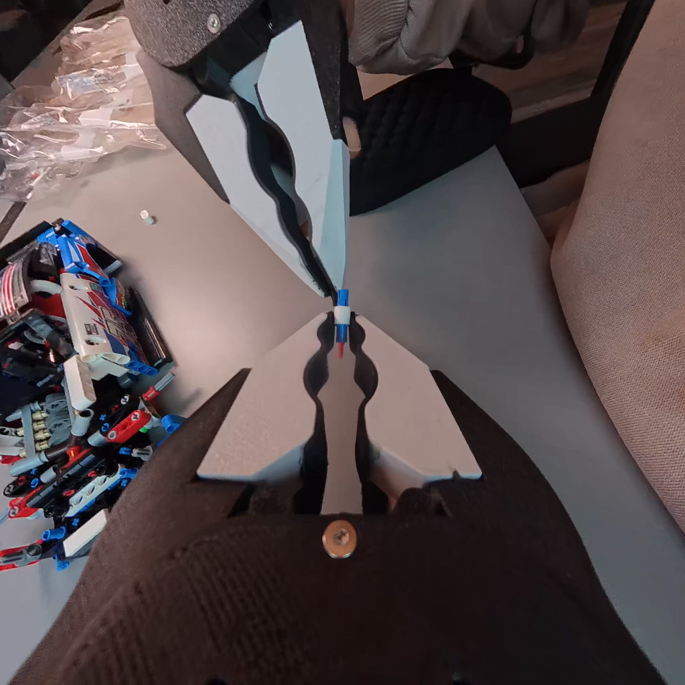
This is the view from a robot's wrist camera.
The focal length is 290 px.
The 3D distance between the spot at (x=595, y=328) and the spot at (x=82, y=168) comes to 23 inches.
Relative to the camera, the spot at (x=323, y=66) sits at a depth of 4 inches.
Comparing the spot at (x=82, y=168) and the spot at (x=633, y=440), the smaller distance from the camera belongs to the spot at (x=633, y=440).
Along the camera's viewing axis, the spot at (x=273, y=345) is 8 inches out.
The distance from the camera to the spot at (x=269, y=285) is 9 inches.
